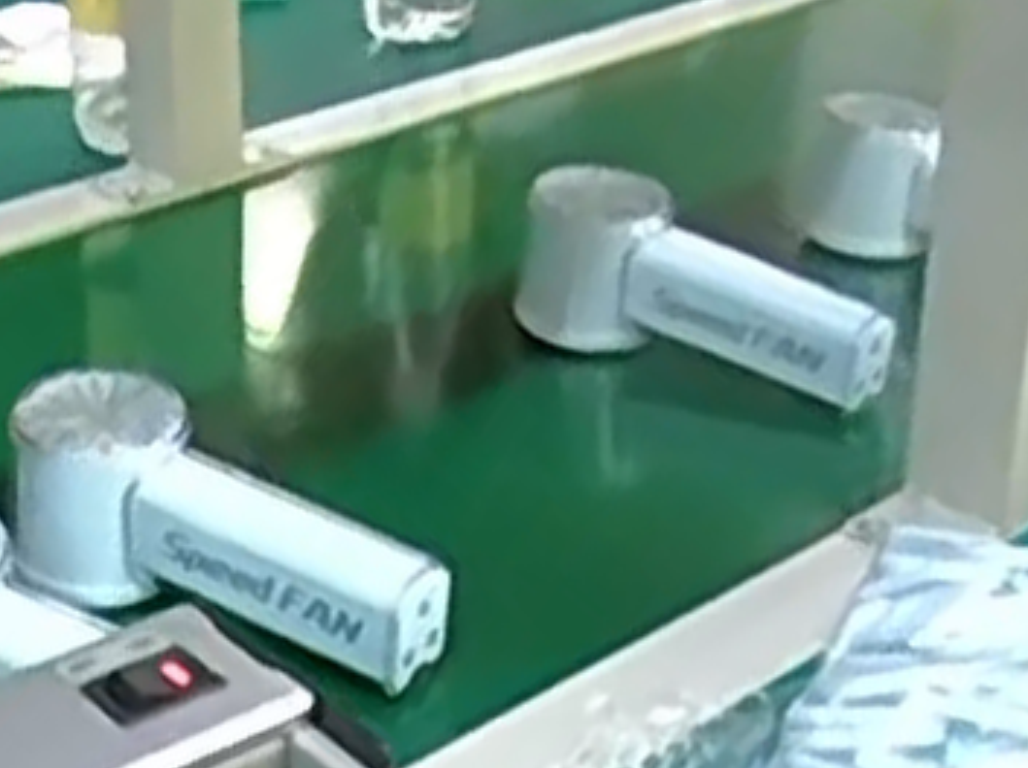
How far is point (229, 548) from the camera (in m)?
0.624
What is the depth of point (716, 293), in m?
0.791
